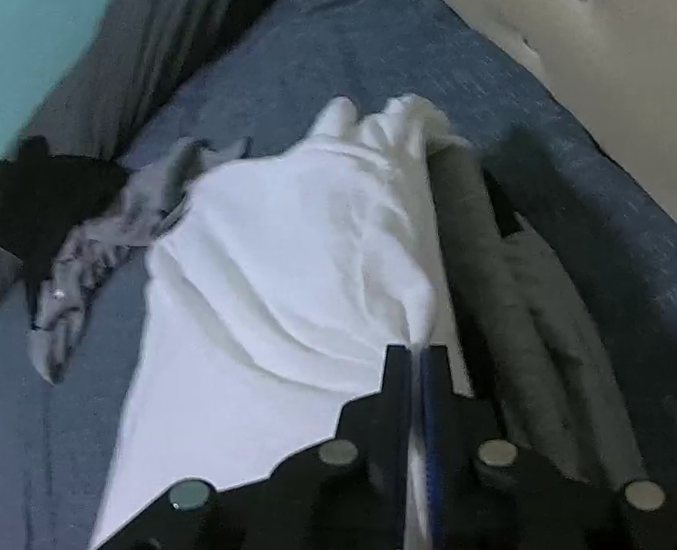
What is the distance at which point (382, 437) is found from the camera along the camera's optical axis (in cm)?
8.4

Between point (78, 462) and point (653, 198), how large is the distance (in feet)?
2.359

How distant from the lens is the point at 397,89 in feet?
1.313

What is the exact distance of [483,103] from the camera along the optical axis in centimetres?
31.6

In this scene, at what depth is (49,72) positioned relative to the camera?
98.7cm

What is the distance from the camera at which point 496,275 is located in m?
0.203

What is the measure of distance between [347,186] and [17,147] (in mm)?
1091

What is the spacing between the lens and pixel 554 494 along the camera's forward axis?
6.2 centimetres

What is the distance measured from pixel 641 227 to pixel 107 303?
68.9cm

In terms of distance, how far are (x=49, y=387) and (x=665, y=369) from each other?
865 millimetres

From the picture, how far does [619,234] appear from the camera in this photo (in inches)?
8.56

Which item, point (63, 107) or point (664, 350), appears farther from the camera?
point (63, 107)

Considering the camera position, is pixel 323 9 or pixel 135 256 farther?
pixel 135 256

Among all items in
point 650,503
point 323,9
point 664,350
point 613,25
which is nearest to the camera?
point 650,503

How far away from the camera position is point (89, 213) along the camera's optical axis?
75.4cm

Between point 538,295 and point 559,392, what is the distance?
0.051m

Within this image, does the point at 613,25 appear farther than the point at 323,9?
No

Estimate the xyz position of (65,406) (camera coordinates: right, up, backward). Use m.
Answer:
(-0.436, -0.209, -0.650)

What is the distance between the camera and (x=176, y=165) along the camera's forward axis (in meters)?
0.607

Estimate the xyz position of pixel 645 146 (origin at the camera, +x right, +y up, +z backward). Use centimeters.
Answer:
(14.1, 5.9, -18.4)

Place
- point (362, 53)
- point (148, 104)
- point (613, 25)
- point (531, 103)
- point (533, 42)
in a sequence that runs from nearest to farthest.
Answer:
point (613, 25) → point (533, 42) → point (531, 103) → point (362, 53) → point (148, 104)

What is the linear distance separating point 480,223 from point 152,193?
23.03 inches

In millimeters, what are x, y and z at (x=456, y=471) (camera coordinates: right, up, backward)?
(19, -34, -75)
